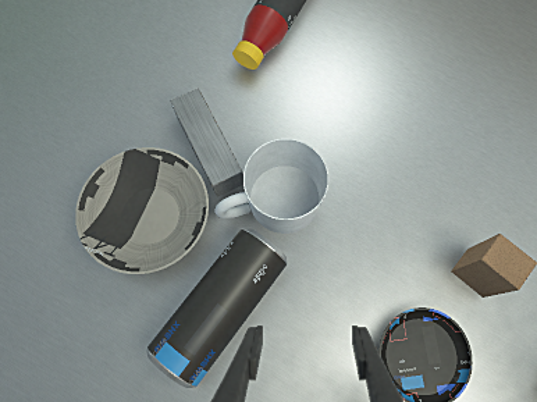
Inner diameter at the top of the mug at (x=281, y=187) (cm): 7
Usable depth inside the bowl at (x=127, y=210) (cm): 3
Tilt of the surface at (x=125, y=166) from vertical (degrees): 45
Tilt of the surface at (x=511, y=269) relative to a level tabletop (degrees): 0
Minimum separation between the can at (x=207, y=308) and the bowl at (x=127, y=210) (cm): 2
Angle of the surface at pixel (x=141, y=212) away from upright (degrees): 90
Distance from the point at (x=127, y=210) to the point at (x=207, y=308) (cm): 14
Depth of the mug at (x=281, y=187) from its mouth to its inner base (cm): 7
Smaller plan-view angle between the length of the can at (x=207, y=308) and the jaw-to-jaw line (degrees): 54
